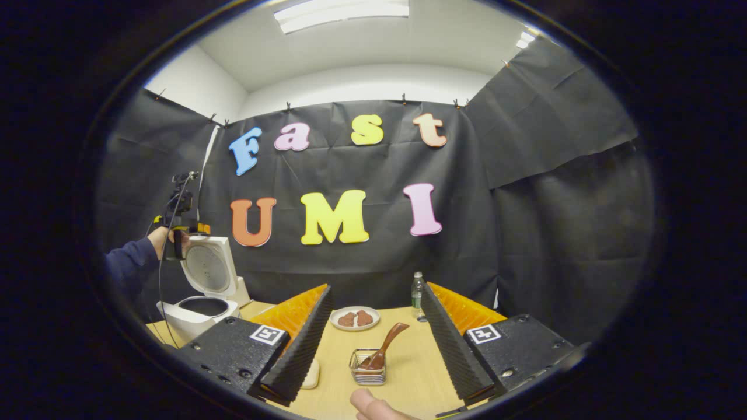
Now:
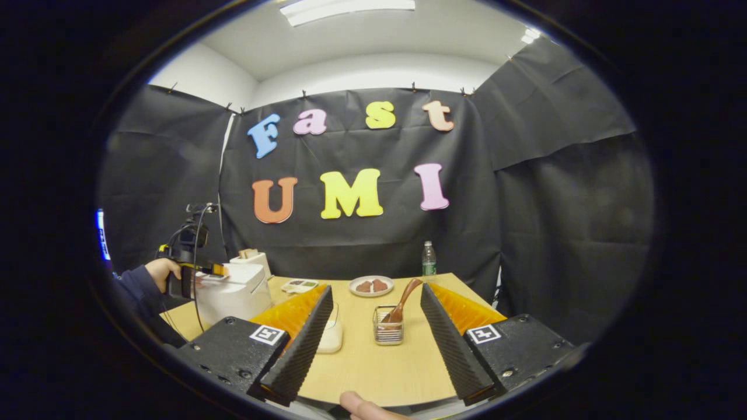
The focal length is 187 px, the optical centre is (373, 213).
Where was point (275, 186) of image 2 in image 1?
[254, 207]
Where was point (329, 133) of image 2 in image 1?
[311, 150]
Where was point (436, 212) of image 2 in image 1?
[427, 237]
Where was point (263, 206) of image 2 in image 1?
[241, 227]
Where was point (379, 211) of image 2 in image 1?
[364, 237]
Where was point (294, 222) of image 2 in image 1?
[273, 247]
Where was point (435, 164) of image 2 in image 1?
[426, 184]
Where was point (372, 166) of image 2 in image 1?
[357, 187]
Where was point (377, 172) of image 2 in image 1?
[362, 194]
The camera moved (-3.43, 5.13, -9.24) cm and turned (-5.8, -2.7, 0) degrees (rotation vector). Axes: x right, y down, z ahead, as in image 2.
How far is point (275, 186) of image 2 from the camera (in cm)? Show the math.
Same point in image 1: (254, 207)
Lens distortion: too large to triangulate
Estimated depth ≈ 101.3 cm
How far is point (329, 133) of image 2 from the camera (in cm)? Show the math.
Same point in image 1: (311, 150)
Lens distortion: too large to triangulate
Estimated depth ≈ 103.7 cm
